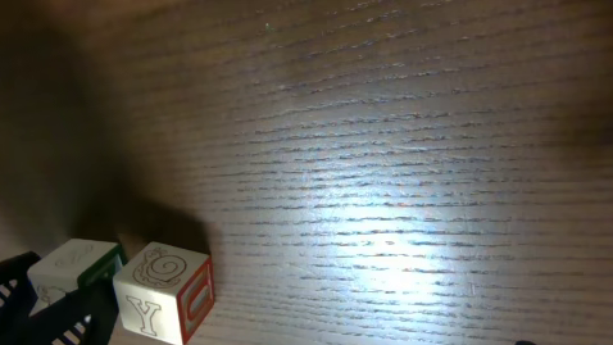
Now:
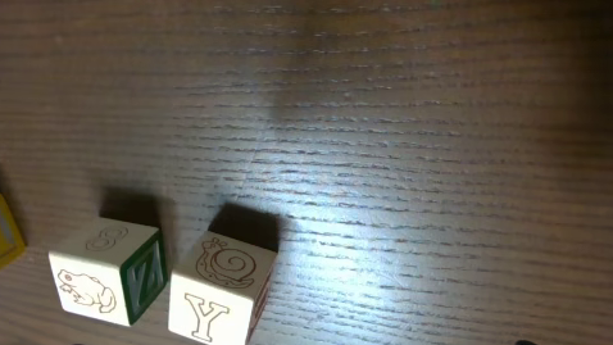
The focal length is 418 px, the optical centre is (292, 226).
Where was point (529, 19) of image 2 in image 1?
[346, 30]
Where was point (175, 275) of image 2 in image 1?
[115, 281]
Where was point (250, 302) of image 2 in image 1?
[173, 298]
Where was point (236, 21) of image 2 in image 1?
[130, 67]
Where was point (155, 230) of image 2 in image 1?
[115, 245]
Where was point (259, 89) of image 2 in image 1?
[160, 119]
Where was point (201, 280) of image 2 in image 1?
[135, 283]
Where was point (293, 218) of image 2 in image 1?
[214, 224]
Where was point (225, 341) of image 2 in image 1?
[166, 335]
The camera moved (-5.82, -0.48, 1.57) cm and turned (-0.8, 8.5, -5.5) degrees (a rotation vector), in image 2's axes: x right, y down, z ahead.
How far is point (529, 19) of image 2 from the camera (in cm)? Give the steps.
In image 1: (346, 30)
Lens distortion: small
With the camera's turn undone = (346, 30) rotated by (0.8, -8.5, 5.5) degrees = (303, 28)
Shift in x = 303 − 529 = -226 px
Pixels from centre = 303 − 292 = 11 px
Depth = (focal length × move right − pixels from centre × move ahead) ÷ shift = (418 × (-5.82) − 11 × 1.57) ÷ (-226) = (-2432.76 − 17.27) ÷ (-226) = -2450.03 ÷ (-226) = 10.8 cm
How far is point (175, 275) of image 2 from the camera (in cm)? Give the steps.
In image 1: (115, 281)
Lens distortion: small
With the camera's turn undone = (115, 281) rotated by (0.8, -8.5, 5.5) degrees = (32, 258)
Shift in x = 32 − 175 = -143 px
Pixels from centre = 32 − 292 = -260 px
Depth = (focal length × move right − pixels from centre × move ahead) ÷ shift = (418 × (-5.82) − (-260) × 1.57) ÷ (-143) = (-2432.76 − (-408.2)) ÷ (-143) = -2024.56 ÷ (-143) = 14.2 cm
